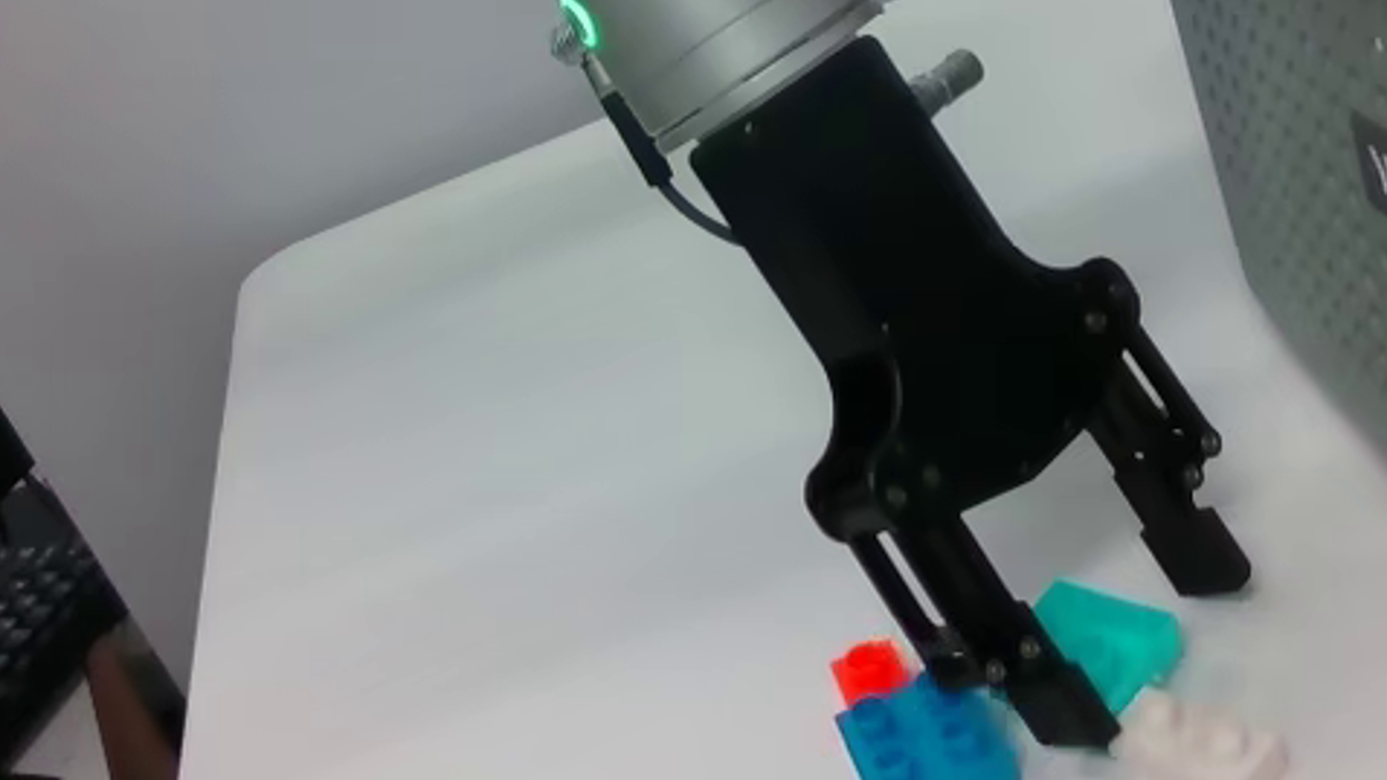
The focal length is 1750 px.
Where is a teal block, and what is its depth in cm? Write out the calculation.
Pixel: (1112, 630)
Endpoints: (1072, 581), (1163, 686)
Apparent span = √((1163 − 1072)² + (686 − 581)²) = 139 px
Real span ≈ 3.3 cm
Depth = focal length × real span / apparent span = 1750 × 3.3 / 139 = 41.5 cm
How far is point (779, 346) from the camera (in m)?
0.579
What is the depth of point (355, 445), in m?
0.618
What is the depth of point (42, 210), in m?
0.783
